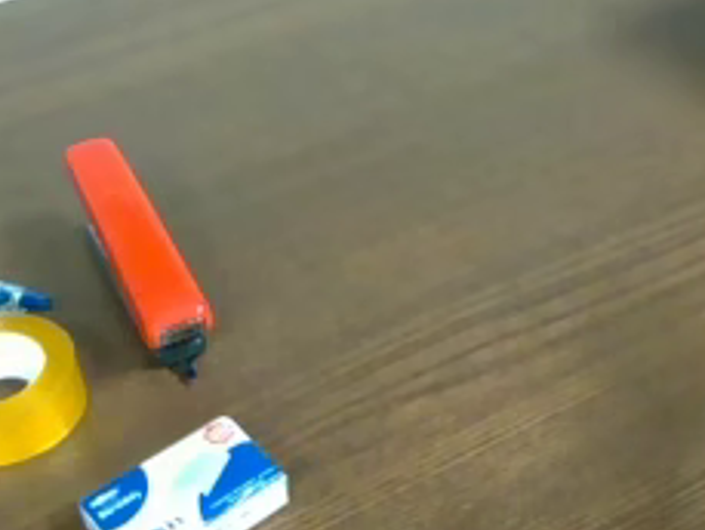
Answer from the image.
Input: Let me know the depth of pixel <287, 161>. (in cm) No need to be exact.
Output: It's roughly 44 cm from the lens.
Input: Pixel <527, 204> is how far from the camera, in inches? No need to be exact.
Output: Maybe 16 in.
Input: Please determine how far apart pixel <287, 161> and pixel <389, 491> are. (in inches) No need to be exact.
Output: It comes to 8 in.
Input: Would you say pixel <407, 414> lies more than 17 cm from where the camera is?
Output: Yes
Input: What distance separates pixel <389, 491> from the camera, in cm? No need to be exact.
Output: 29 cm from the camera.
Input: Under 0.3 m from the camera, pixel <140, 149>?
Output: No
